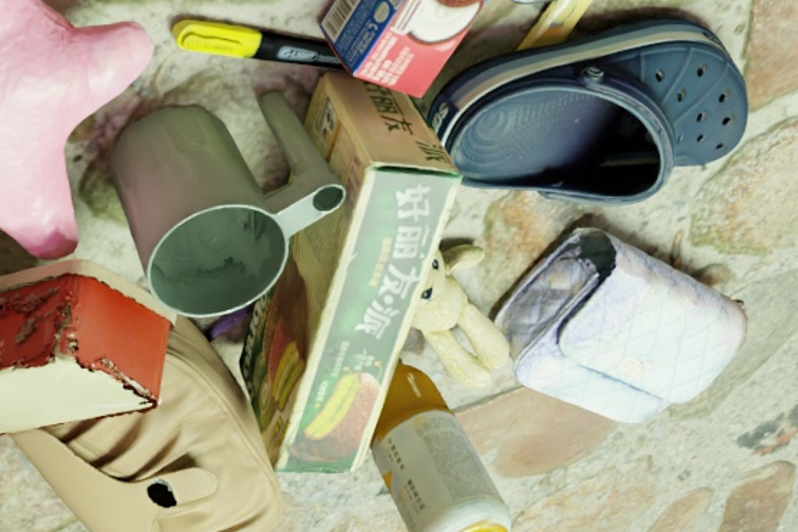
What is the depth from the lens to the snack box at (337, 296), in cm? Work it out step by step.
Edges: (398, 93), (294, 471)
True size across the view ≈ 24.9 cm
Size in the image = √((398 - 294)² + (471 - 93)²) = 392 px
Focal length ≈ 1320 px
Distance from the camera = focal length · true size / size in the image = 1320 · 24.9 / 392 = 83.8 cm
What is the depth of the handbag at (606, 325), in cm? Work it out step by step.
Edges: (520, 277), (715, 380)
True size across the view ≈ 17.3 cm
Size in the image = √((715 - 520)² + (380 - 277)²) = 221 px
Distance from the camera = focal length · true size / size in the image = 1320 · 17.3 / 221 = 103.3 cm
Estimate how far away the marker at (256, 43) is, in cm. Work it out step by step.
Edges: (172, 31), (336, 55)
True size across the view ≈ 9.7 cm
Size in the image = √((336 - 172)² + (55 - 31)²) = 166 px
Distance from the camera = focal length · true size / size in the image = 1320 · 9.7 / 166 = 77.1 cm
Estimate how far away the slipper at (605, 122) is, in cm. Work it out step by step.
Edges: (445, 151), (743, 76)
True size across the view ≈ 19.8 cm
Size in the image = √((743 - 445)² + (151 - 76)²) = 307 px
Distance from the camera = focal length · true size / size in the image = 1320 · 19.8 / 307 = 85.1 cm
